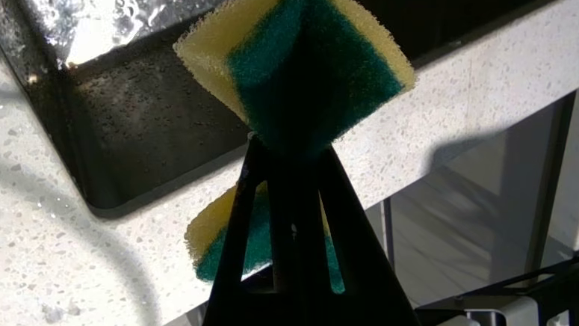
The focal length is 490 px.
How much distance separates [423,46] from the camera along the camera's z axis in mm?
380

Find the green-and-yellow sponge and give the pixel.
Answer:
(294, 69)

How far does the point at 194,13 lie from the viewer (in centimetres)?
45.5

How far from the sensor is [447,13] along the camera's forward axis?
412 mm

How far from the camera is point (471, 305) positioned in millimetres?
556

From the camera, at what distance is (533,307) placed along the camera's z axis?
563mm

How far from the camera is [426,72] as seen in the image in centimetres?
35.2
